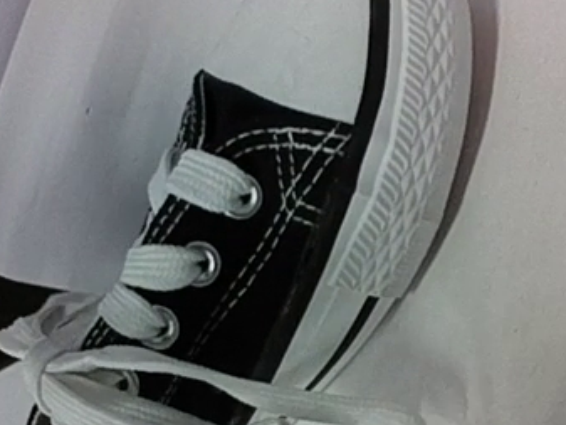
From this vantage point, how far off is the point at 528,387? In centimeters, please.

10.5 centimeters

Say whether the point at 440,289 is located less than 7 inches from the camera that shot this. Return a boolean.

true

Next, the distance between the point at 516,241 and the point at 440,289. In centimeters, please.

2.1 centimeters

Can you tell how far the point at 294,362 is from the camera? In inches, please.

4.8 inches

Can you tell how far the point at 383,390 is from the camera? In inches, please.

5.1 inches

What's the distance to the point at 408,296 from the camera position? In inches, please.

5.2 inches

